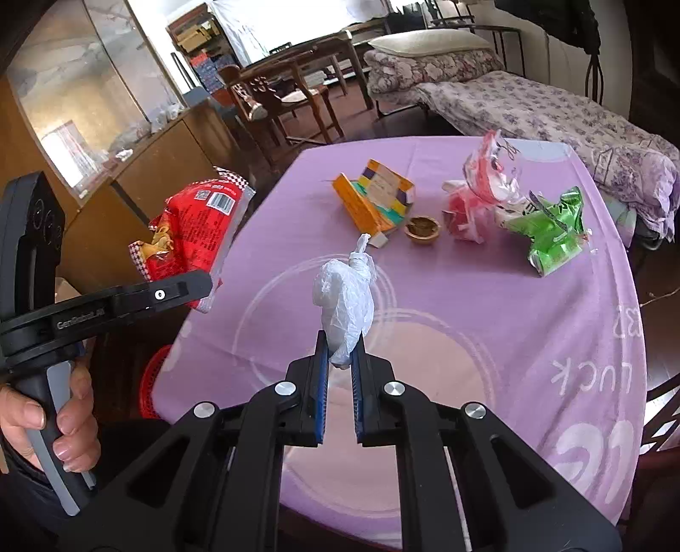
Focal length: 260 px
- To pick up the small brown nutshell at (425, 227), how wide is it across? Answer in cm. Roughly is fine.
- approximately 3 cm
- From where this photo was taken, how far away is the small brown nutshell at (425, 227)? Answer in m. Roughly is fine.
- approximately 0.23 m
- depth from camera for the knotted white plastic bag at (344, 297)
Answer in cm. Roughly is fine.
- approximately 11 cm
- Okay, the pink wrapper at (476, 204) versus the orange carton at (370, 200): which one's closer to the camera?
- the pink wrapper
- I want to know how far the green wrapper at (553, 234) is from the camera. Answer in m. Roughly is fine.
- approximately 0.14 m
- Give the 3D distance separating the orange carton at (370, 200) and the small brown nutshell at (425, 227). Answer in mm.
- approximately 86 mm
